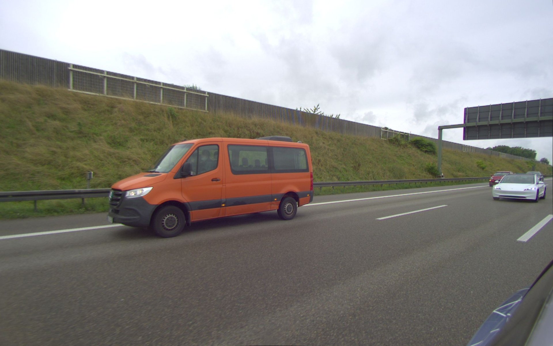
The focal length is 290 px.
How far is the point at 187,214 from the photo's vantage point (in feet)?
21.7

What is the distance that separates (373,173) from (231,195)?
2546 cm

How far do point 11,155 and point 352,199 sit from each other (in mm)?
15846

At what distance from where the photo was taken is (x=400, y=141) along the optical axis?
156 feet

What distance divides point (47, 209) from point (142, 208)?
563cm

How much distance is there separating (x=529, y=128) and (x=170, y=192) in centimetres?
4306

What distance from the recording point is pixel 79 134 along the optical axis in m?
16.0

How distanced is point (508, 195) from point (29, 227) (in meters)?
20.0

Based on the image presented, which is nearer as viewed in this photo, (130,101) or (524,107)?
(130,101)

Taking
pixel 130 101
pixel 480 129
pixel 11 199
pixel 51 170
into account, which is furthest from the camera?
pixel 480 129

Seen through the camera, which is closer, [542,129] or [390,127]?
[542,129]

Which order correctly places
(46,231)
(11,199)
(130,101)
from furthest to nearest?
(130,101) > (11,199) > (46,231)

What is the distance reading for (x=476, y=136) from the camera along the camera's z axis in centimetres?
3792

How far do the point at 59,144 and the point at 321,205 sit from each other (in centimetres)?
1336

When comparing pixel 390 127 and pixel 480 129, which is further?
pixel 390 127

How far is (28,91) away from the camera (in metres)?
17.0

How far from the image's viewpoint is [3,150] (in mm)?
12700

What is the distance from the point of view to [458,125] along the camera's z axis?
127ft

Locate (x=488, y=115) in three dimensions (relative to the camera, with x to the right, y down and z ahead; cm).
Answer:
(2788, -675, 3698)

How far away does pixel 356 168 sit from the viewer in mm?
29544

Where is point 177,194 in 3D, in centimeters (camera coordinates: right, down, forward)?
(-214, 53, 644)

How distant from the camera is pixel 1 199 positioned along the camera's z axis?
8.75 m

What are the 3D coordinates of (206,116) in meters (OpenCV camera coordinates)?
(-5.76, -4.49, 24.87)
